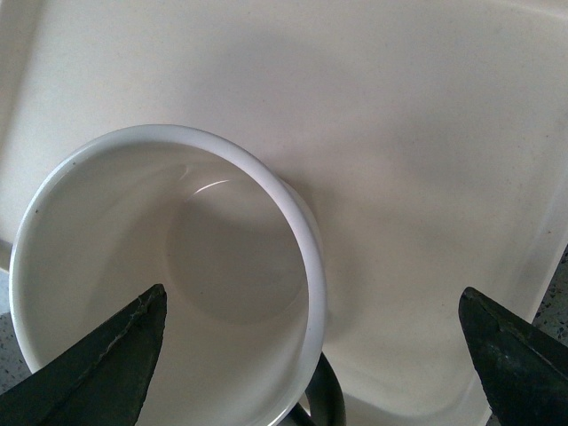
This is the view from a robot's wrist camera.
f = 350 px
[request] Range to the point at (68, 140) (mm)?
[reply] 192 millimetres
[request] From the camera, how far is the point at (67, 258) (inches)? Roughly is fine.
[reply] 4 inches
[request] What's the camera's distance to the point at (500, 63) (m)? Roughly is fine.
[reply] 0.16 metres
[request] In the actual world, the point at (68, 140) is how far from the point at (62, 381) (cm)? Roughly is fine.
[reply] 17 centimetres
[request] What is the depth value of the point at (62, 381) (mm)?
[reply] 64 millimetres
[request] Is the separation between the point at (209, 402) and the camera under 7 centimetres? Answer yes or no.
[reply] no
